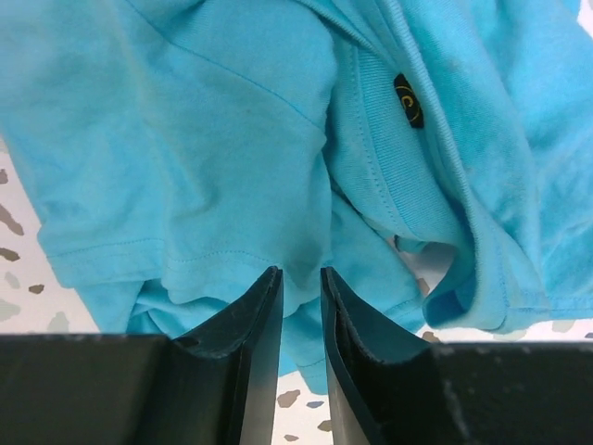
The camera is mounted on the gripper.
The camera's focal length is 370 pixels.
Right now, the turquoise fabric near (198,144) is 2.5 in from the gripper tips.
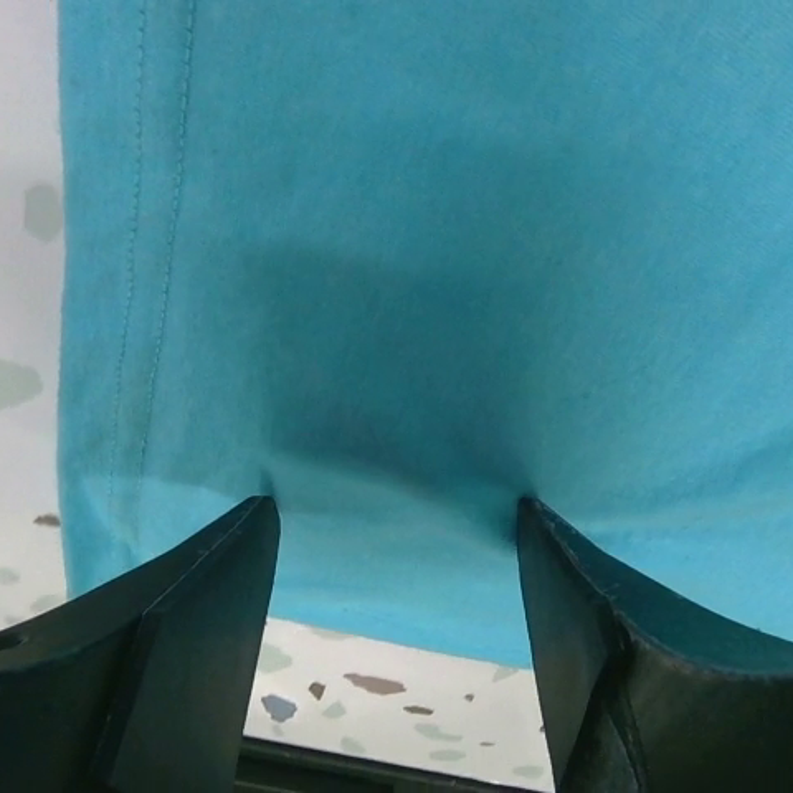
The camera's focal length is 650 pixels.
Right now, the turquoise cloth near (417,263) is 2.4 in from the gripper tips.
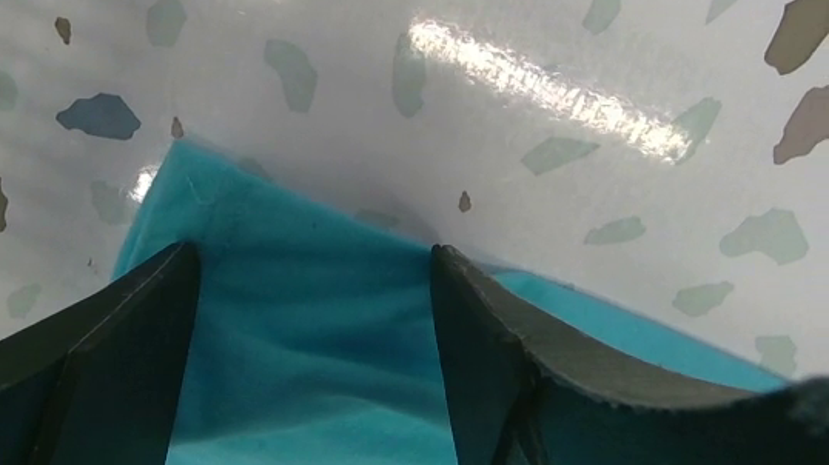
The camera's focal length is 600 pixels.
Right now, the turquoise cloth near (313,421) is 1.8 in from the gripper tips.
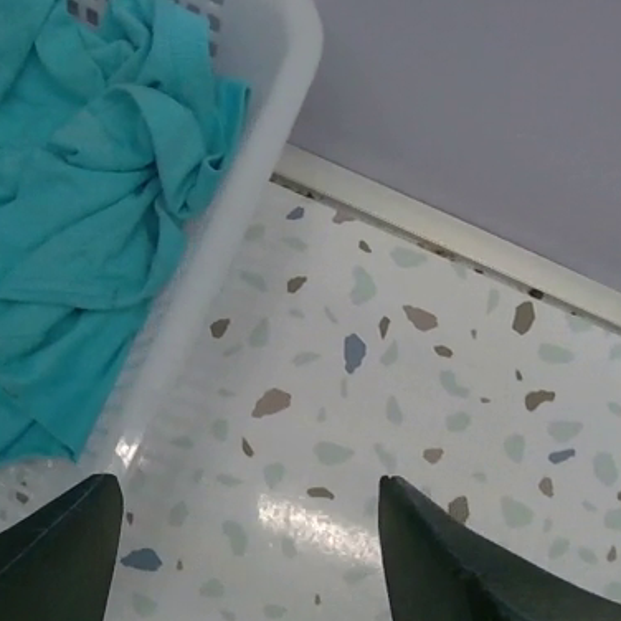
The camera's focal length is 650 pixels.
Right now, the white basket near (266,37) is 8.5 in from the gripper tips.
